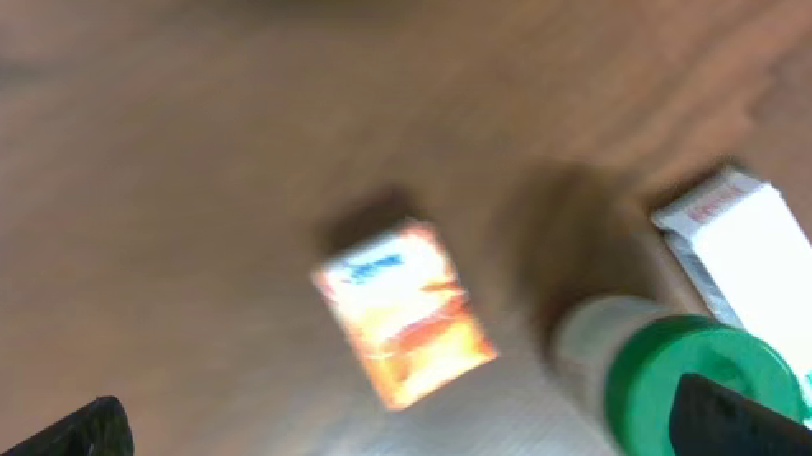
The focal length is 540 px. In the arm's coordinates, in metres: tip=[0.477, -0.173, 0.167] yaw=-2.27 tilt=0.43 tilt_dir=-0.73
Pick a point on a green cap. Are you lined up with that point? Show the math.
Green cap: at (682, 344)
Where the gripper would land: (383, 313)
Error right in the picture ≈ 0.108 m
Error up in the picture ≈ -0.002 m
Picture right, in the arm's axes = (cos(yaw), sin(yaw)) = (cos(-2.27), sin(-2.27)) = (-0.644, -0.765)
Picture up, in the arm's axes = (-sin(yaw), cos(yaw)) = (0.765, -0.644)
Move = error right × picture right + error up × picture up = 0.108 × (-0.644, -0.765) + (-0.002) × (0.765, -0.644) = (-0.071, -0.081) m
New position = tip + move = (0.477, -0.173) + (-0.071, -0.081) = (0.406, -0.254) m
Length of the move = √((-0.071)² + (-0.081)²) = 0.108 m
Lined up (within 0.02 m)? 0.108 ≥ 0.02, so no
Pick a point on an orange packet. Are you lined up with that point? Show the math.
Orange packet: at (394, 293)
Where the gripper would land: (383, 313)
Error right in the picture ≈ 0.005 m
Error up in the picture ≈ 0.009 m
Picture right, in the arm's axes = (cos(yaw), sin(yaw)) = (cos(-2.27), sin(-2.27)) = (-0.644, -0.765)
Picture up, in the arm's axes = (-sin(yaw), cos(yaw)) = (0.765, -0.644)
Move = error right × picture right + error up × picture up = 0.005 × (-0.644, -0.765) + 0.009 × (0.765, -0.644) = (0.004, -0.010) m
New position = tip + move = (0.477, -0.173) + (0.004, -0.010) = (0.481, -0.183) m
Length of the move = √(0.004² + (-0.010)²) = 0.011 m
Lined up (within 0.02 m)? 0.011 < 0.02, so yes
